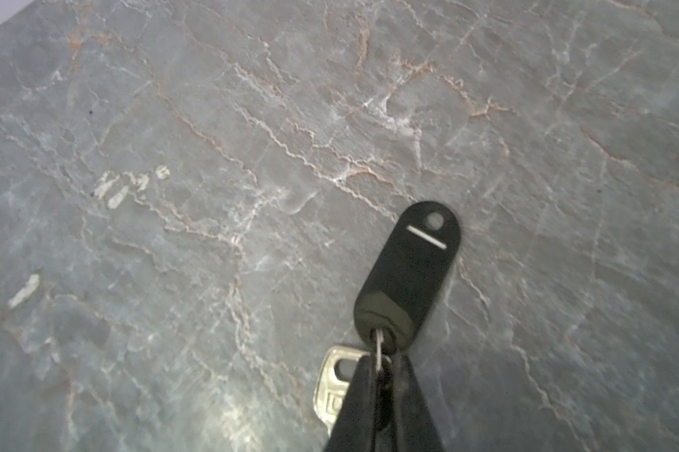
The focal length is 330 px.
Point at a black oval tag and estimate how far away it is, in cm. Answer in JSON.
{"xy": [409, 271], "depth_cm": 10.6}
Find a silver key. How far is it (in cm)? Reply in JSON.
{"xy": [334, 386], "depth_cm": 10.1}
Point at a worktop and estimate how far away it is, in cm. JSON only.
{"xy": [566, 109], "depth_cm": 11.9}
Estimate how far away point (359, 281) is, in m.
0.111
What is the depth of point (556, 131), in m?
0.117
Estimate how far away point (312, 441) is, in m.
0.098
